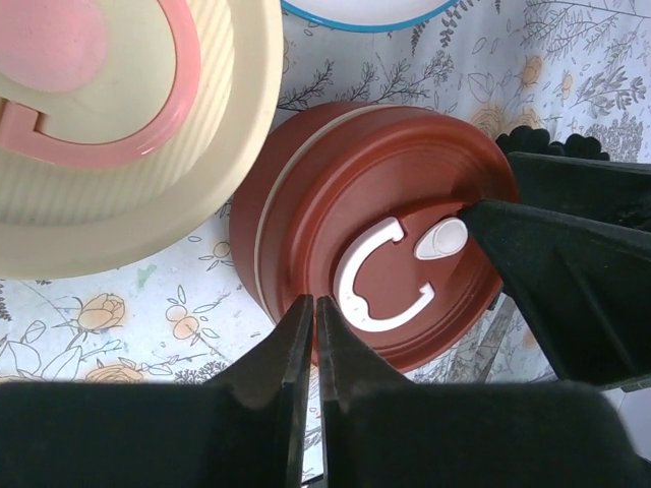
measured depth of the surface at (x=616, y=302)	154 mm
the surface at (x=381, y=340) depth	188 mm
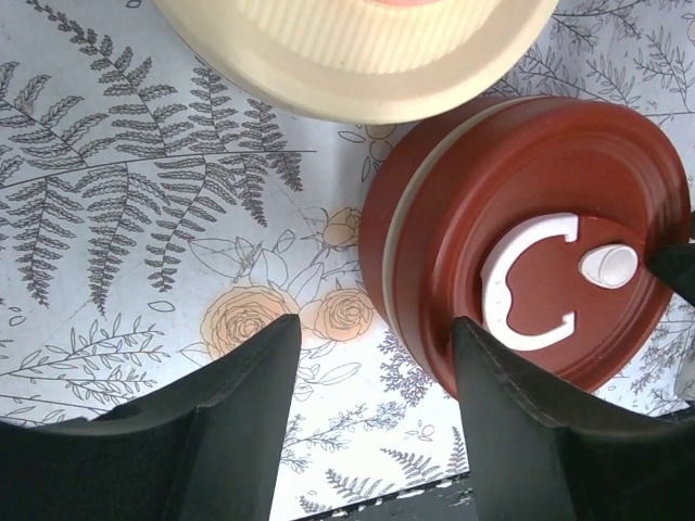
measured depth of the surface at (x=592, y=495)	54 mm
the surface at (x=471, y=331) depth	124 mm
